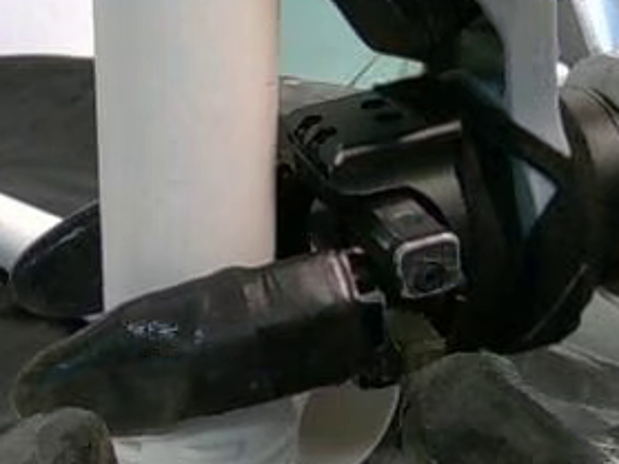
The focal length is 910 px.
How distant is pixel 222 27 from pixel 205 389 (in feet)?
0.213

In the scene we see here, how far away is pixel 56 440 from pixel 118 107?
0.094 metres

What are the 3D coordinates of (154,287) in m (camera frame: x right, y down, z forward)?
(-0.030, 0.011, 0.172)

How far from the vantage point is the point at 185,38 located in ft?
0.531

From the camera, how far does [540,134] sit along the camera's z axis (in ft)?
0.600

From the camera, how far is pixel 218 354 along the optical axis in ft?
0.527

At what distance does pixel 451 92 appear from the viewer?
191 mm

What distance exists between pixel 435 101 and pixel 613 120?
0.141 ft

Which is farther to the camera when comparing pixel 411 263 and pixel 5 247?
pixel 5 247

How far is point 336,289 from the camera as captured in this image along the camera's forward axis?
0.551 ft

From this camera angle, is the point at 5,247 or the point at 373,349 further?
the point at 5,247

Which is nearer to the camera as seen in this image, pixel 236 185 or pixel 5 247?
pixel 236 185

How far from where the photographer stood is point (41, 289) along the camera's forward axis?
8.66 inches

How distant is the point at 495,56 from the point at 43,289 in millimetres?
118

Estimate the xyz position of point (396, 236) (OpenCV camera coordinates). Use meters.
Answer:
(0.016, 0.001, 0.172)

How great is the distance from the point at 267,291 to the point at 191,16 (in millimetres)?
51

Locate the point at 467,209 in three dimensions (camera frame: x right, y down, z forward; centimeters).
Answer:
(3.1, -0.4, 18.6)

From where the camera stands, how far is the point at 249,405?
0.550ft

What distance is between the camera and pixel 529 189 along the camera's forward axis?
0.185m

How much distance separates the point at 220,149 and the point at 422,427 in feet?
0.272

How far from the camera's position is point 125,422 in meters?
0.165
